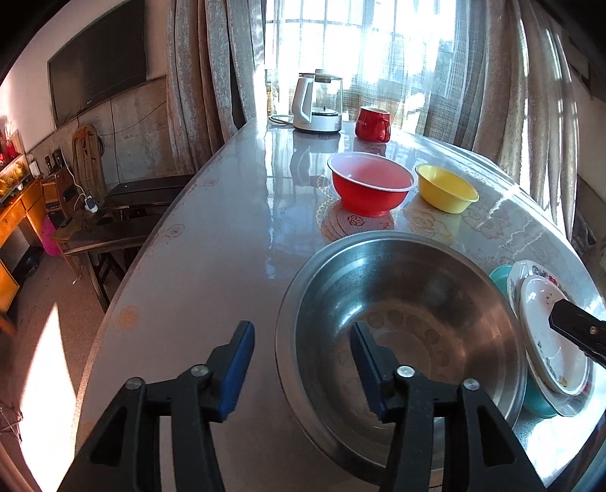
What's the depth of the spot at pixel x=473, y=145 in this frame?
Roughly 79.4 cm.

Looking from the camera, how much further away is the red mug at x=373, y=123 than the teal bowl at x=500, y=276?
Roughly 27.5 cm.

Which is the more distant of the white kettle at x=318, y=106 and the large steel bowl at x=409, y=302?
The white kettle.

